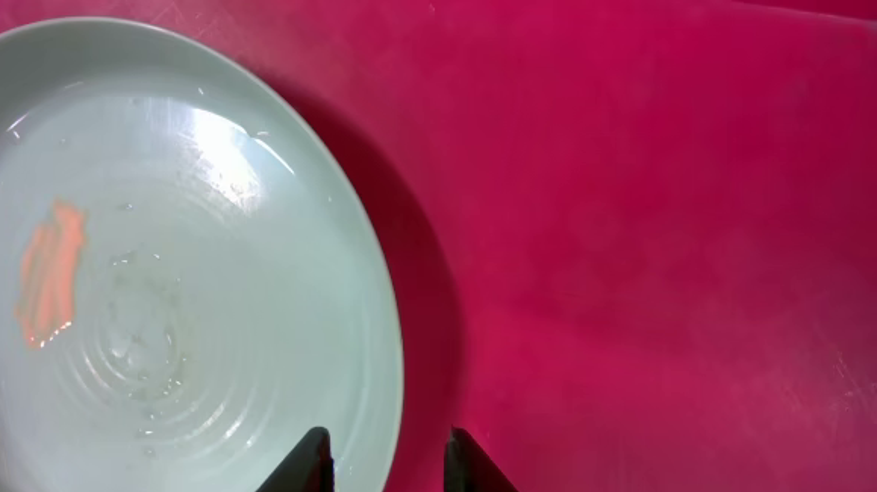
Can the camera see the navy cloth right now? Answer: no
